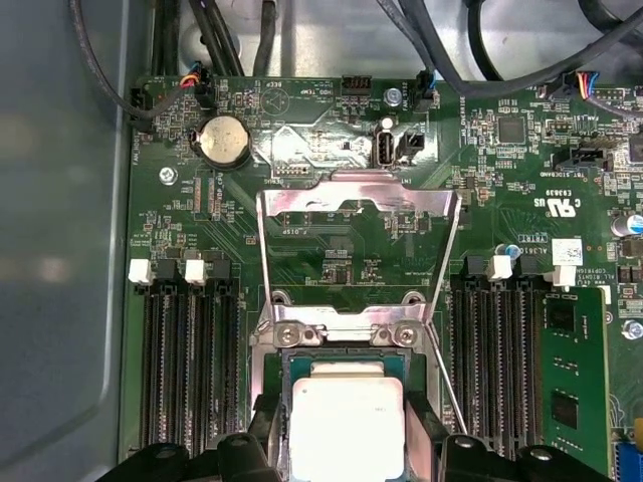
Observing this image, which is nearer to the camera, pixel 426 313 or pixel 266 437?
pixel 266 437

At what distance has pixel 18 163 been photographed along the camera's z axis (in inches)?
4.17

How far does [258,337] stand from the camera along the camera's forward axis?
0.520 ft

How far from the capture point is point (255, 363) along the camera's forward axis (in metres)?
0.158

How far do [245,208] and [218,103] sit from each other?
47mm

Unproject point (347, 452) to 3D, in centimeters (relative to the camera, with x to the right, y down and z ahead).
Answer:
(1.0, 7.5, 14.4)

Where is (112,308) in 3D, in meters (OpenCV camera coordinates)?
(-0.081, 0.025, 0.154)

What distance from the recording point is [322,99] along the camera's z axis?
171 millimetres

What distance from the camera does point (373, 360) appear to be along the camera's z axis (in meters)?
0.154

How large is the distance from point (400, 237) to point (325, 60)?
9.1 centimetres

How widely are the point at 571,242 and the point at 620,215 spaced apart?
2.5 centimetres

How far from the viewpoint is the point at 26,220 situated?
0.358 ft

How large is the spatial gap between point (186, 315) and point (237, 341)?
0.023m

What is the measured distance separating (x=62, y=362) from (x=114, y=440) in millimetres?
49

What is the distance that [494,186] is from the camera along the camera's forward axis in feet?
0.557

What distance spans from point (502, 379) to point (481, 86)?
0.119 meters

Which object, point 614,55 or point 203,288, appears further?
point 614,55

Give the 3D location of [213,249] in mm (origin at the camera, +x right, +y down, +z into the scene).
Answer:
(-44, 2, 164)

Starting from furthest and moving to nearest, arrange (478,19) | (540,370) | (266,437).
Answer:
(478,19), (540,370), (266,437)

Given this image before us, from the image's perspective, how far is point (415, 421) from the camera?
0.430ft

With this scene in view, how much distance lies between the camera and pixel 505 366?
6.25 inches

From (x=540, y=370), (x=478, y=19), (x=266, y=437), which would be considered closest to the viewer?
(x=266, y=437)

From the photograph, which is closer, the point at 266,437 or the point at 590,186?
the point at 266,437
